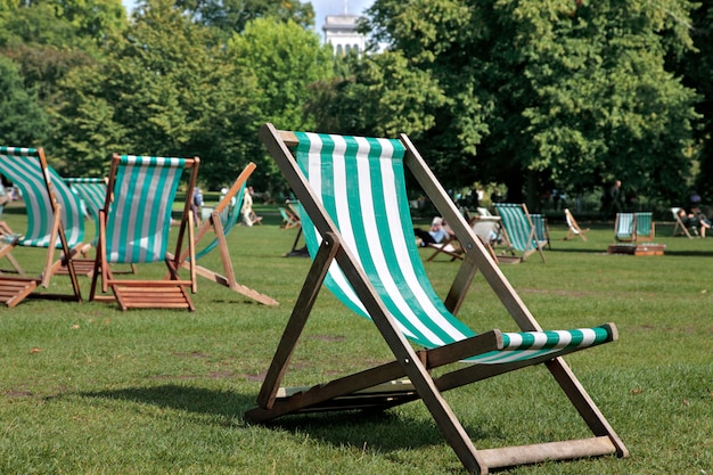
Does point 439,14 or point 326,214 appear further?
point 439,14

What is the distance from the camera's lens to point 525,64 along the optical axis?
3391cm

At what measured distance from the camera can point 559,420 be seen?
4.58 m

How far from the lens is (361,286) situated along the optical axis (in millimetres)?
4008

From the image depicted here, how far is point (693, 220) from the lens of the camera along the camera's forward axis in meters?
30.0

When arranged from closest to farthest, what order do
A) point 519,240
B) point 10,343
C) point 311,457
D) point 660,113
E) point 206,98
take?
point 311,457
point 10,343
point 519,240
point 660,113
point 206,98

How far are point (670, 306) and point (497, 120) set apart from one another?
25254 mm

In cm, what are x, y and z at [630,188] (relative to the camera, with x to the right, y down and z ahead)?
(855, -153, 3394)

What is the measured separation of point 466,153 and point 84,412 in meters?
33.0

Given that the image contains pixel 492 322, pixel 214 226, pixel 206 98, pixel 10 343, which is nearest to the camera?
pixel 10 343

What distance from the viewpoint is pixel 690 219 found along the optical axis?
30.2 m

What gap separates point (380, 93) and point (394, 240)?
2937 centimetres

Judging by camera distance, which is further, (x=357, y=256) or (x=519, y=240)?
(x=519, y=240)

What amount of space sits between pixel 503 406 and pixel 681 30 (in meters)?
31.2

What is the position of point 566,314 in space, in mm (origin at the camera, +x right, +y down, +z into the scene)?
(1699, 626, 8789)

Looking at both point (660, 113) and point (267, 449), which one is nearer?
point (267, 449)

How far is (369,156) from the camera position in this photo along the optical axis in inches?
192

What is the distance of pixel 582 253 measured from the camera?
20.2 meters

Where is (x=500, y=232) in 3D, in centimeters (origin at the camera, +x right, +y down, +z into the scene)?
(267, -8, 2019)

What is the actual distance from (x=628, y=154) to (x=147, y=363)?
29534 mm

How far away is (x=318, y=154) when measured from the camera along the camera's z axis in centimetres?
468

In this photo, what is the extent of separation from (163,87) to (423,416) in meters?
45.8

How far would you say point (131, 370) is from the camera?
18.7 feet
